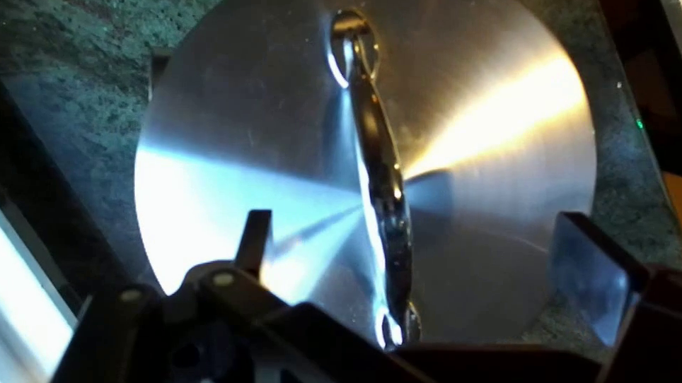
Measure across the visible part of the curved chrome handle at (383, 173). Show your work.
True size ~ 1.3 cm
Edge pixels: (362, 177), (400, 170)
Size in pixels = sqrt((400 - 362)**2 + (177 - 170)**2) = 39 px
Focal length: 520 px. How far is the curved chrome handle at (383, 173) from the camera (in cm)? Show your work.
Distance = focal length * true size / size in pixels = 520 * 1.3 / 39 = 17.3 cm
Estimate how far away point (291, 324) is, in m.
0.092
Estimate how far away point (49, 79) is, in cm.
51.0
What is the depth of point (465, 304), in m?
0.213
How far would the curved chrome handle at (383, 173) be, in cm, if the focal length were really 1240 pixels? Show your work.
Distance = focal length * true size / size in pixels = 1240 * 1.3 / 39 = 41.3 cm
